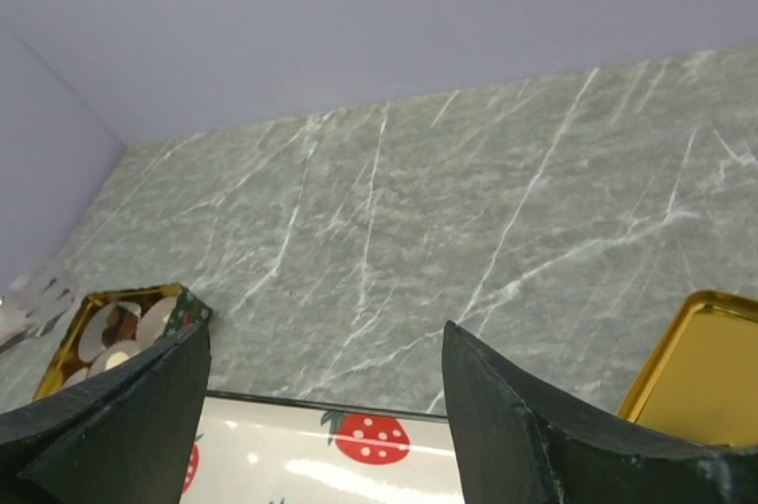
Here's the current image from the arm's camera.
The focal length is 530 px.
Please report the left/right offset of the strawberry tray near (311, 499) from the gripper. Measure in centimeters. Digits only. Positive means right.
Answer: -1.9
Should the TCP slide left or right to align with the gold tin near (696, 389)?
Answer: right
Forward distance along the approach axis, fingertips to the strawberry tray near (311, 499)? Measure in centimeters. Digits only.
Answer: 4.7
Ignoring left-right and up-down, how far ahead of the fingers along the gripper's axis is the gold tin near (696, 389)? Measure in centimeters. Digits only.
Answer: 7.8
